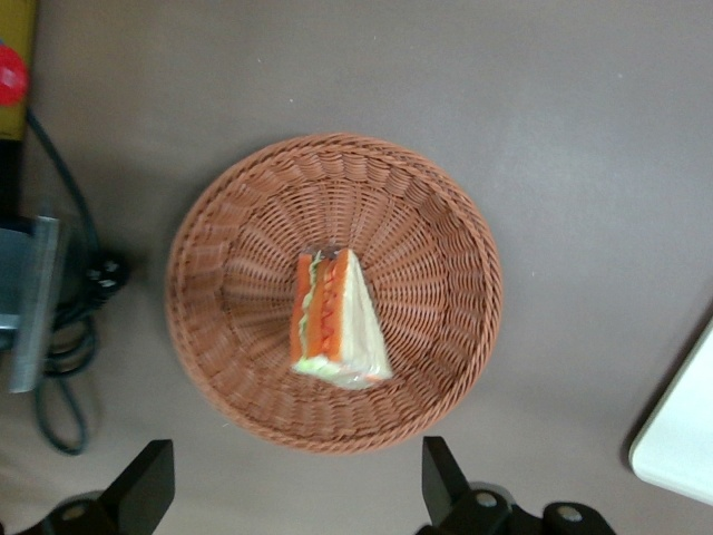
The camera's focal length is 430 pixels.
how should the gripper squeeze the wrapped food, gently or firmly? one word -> Gently
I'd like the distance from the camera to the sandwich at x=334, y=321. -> That's 0.323 m.
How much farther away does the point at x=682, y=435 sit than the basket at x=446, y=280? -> Roughly 0.065 m farther from the camera.
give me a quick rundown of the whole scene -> A round woven basket sits on a grey surface with a wedge-shaped sandwich in clear wrap inside it. Two black gripper fingers show at the bottom edge, and a white object with a rounded corner is partly visible on the right. On the left there's a black cable, some metal hardware and a yellow item with a red round part.
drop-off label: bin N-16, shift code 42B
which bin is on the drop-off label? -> The label says bin N-16.
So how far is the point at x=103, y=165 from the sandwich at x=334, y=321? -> Close to 0.261 m.
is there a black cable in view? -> Yes, a black cable is coiled on the left side.
